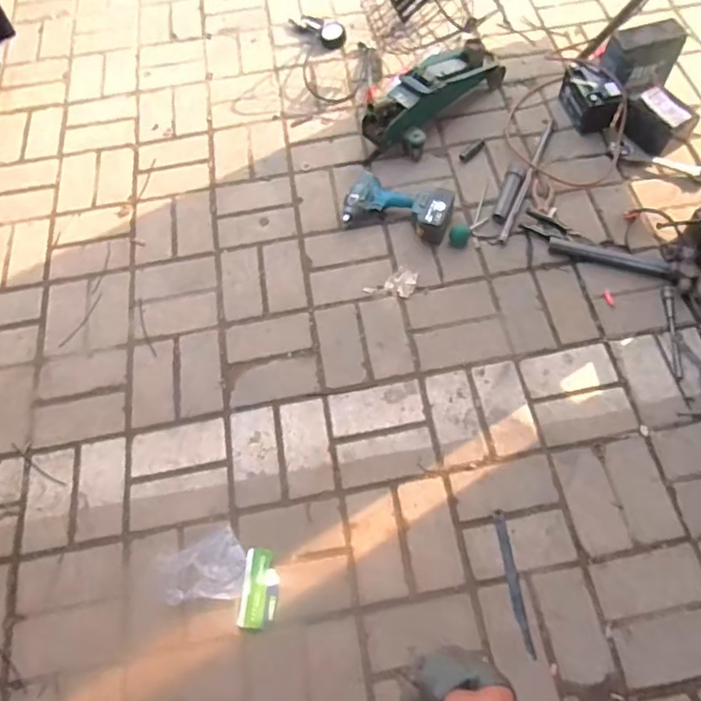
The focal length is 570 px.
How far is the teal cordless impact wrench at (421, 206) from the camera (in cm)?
133.1
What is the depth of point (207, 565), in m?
1.010
